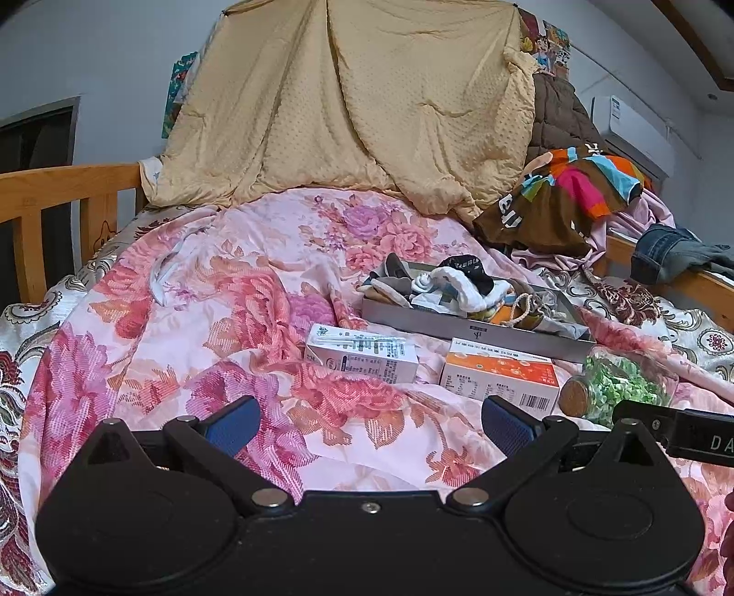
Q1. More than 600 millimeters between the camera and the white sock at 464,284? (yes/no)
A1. no

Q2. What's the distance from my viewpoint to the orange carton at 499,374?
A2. It's roughly 329 millimeters from the lens.

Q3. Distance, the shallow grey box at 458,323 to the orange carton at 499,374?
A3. They're about 136 millimeters apart.

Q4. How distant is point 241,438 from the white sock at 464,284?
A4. It's about 376 millimeters.

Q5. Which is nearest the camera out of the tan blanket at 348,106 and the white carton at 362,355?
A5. Closer: the white carton

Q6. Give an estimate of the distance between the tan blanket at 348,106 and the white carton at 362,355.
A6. About 972 millimeters, straight-line.

